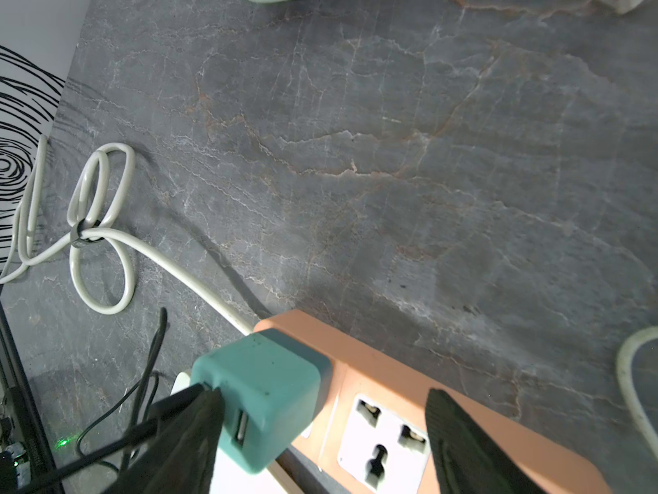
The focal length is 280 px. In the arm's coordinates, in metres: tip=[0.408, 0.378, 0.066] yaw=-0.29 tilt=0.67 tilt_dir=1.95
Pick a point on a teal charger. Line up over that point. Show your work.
Teal charger: at (272, 376)
Where the gripper would land: (354, 377)
Offset right in the image ≈ -0.020 m
Offset up in the image ≈ 0.007 m
Image right, in the arm's axes = (cos(yaw), sin(yaw)) = (cos(-0.29), sin(-0.29)) = (0.958, -0.286)
Image up, in the arm's axes = (-sin(yaw), cos(yaw)) = (0.286, 0.958)
Move = offset right × image right + offset up × image up = -0.020 × (0.958, -0.286) + 0.007 × (0.286, 0.958) = (-0.017, 0.012) m
Goal = tip + move = (0.408, 0.378) + (-0.017, 0.012) = (0.391, 0.390) m
Distance to move = √((-0.017)² + 0.012²) = 0.021 m
Lined up already (within 0.02 m)? 0.021 ≥ 0.02, so no
